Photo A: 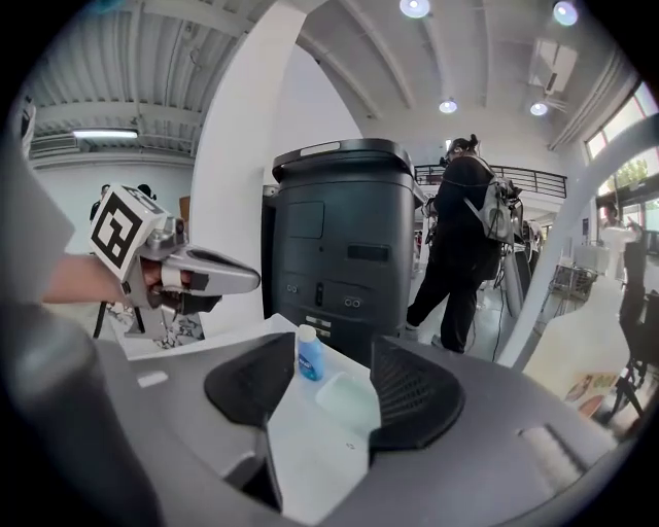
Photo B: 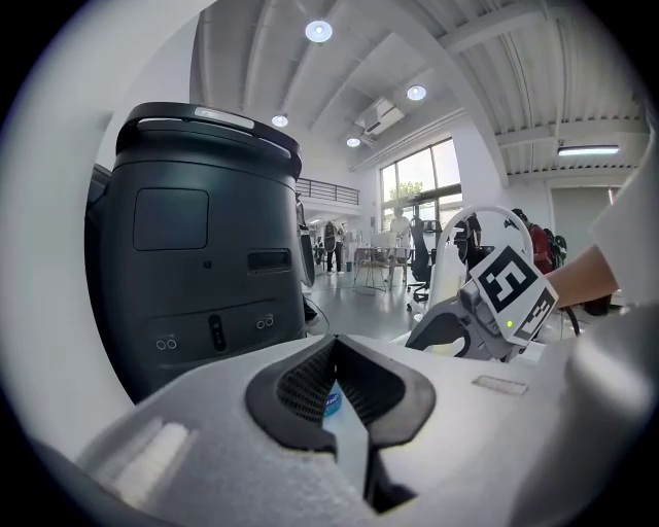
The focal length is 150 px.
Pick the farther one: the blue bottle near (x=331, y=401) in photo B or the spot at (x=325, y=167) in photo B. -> the spot at (x=325, y=167) in photo B
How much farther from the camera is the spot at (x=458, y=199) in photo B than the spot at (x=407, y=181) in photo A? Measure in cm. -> 332.3 cm
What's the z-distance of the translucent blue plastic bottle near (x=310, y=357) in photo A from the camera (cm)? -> 24.2 cm
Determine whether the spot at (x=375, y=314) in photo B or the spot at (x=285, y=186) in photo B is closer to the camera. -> the spot at (x=285, y=186) in photo B
